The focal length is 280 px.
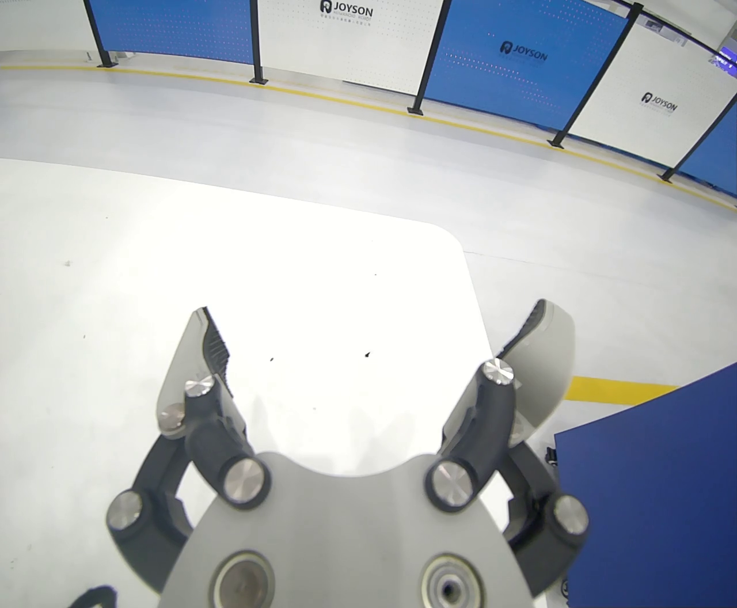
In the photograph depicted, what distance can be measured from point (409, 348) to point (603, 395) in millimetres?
1319

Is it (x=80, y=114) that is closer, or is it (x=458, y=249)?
(x=458, y=249)

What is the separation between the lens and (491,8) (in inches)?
70.43

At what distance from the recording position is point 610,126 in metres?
2.331

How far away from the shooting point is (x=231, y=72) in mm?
2301

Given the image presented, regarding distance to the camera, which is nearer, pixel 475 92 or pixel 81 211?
pixel 81 211

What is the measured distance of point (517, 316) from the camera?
1217 mm

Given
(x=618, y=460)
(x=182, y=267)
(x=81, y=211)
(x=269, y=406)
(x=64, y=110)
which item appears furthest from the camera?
(x=64, y=110)

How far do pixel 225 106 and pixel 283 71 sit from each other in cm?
71.3

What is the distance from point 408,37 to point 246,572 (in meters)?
2.851

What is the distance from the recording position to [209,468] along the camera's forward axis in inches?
2.54

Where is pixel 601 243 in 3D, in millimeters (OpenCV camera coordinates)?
(1622, -325, 1658)

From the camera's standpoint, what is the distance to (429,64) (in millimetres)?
2115

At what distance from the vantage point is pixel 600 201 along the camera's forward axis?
200.5 cm

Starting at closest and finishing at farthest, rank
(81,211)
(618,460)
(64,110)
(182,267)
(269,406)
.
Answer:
(269,406) → (182,267) → (81,211) → (618,460) → (64,110)

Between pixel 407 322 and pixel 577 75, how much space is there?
3.117 meters

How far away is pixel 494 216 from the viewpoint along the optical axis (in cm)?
162.5

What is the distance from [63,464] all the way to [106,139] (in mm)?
2111

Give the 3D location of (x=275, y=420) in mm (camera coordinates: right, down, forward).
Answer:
(-64, 105, 229)

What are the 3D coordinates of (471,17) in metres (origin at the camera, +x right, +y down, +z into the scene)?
(0.893, -2.040, 1.850)

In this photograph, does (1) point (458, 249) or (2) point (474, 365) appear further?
(1) point (458, 249)

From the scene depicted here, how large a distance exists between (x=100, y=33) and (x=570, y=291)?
3.971 metres

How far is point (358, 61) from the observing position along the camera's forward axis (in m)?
2.165
